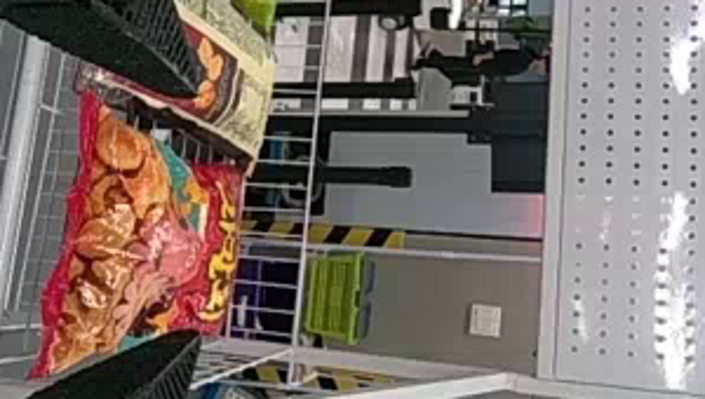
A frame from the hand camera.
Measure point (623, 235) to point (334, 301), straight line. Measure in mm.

Around 1546 millimeters.

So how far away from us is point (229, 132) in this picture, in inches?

The depth is 18.7 inches.

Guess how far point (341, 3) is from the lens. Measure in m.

Around 1.781 meters.

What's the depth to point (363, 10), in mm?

Around 1743 millimeters.

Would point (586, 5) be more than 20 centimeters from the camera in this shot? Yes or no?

Yes.

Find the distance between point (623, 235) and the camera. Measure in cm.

I'd estimate 45.7 centimeters.

